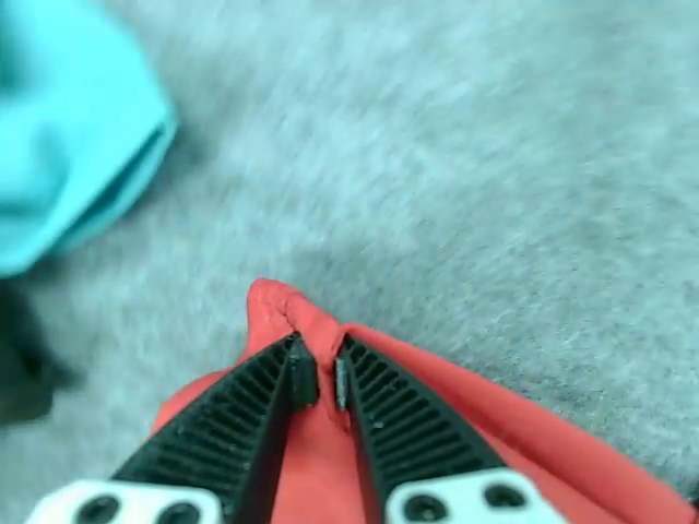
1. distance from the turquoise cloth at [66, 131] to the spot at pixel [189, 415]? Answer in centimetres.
~8.9 cm
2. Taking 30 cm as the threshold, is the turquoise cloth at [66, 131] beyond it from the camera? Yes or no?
No
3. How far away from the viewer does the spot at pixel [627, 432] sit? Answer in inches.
~7.1 in
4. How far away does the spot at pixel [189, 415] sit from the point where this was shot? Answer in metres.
~0.093 m
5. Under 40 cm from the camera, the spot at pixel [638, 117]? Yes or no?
Yes
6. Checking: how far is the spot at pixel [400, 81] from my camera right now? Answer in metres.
~0.150 m
